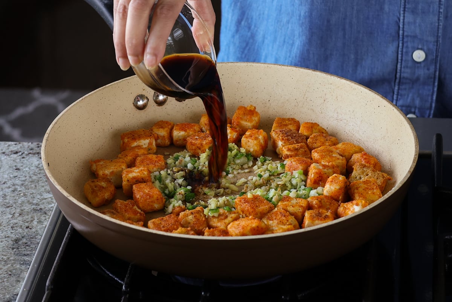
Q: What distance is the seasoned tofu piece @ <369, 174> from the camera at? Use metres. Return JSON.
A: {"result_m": 0.564}
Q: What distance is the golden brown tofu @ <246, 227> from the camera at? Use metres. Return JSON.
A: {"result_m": 0.504}
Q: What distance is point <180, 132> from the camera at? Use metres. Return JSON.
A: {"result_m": 0.637}
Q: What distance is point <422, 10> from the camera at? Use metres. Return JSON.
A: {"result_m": 0.676}
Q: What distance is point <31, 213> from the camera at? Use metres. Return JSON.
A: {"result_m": 0.562}
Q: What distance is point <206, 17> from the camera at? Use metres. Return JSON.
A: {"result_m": 0.594}
